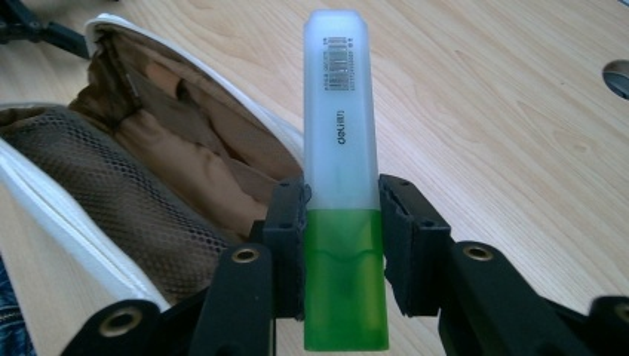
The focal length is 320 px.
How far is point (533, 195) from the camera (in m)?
0.253
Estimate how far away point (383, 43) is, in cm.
31.9
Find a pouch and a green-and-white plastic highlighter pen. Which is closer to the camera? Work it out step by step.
Pouch: pixel (143, 168), depth: about 21.2 cm
Green-and-white plastic highlighter pen: pixel (346, 306), depth: about 8.1 cm
Depths: 8.1 < 21.2
Answer: green-and-white plastic highlighter pen
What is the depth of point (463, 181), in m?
0.258
